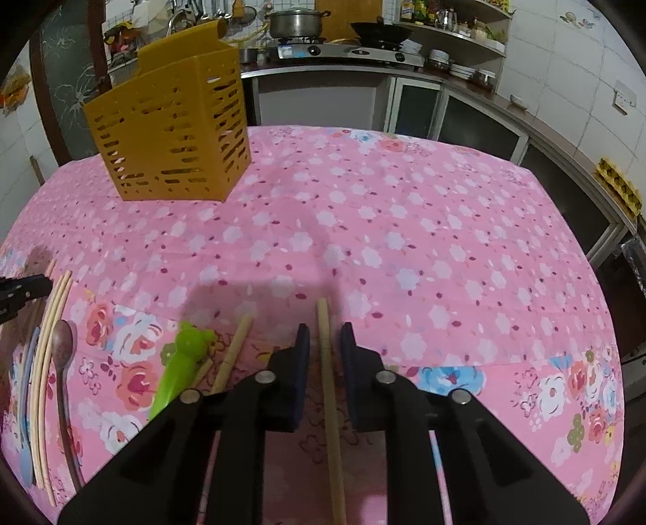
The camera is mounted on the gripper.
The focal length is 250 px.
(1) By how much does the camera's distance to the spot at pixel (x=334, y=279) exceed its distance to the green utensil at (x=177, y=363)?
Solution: 2.0 inches
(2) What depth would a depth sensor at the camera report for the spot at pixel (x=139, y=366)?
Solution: 4.4 inches
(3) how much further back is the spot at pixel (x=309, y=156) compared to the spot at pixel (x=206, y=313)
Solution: 4.3 inches
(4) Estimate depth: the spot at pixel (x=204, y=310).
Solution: 5.4 inches
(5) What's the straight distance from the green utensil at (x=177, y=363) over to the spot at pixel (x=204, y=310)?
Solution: 1.6 inches
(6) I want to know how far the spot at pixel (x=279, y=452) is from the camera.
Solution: 3.7 inches
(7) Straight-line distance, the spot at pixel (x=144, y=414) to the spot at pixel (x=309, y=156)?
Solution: 10.4 inches
